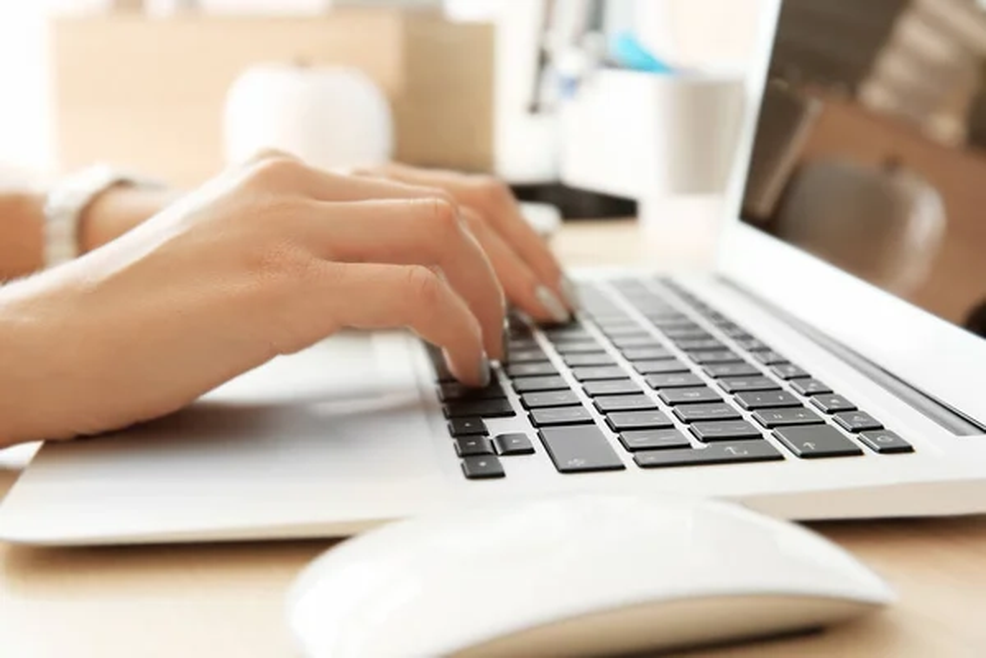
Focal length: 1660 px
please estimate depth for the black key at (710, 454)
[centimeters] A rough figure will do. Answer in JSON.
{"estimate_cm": 41}
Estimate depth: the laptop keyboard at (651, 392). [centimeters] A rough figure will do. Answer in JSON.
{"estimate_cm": 45}
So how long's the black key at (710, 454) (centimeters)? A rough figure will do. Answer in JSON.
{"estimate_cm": 4}
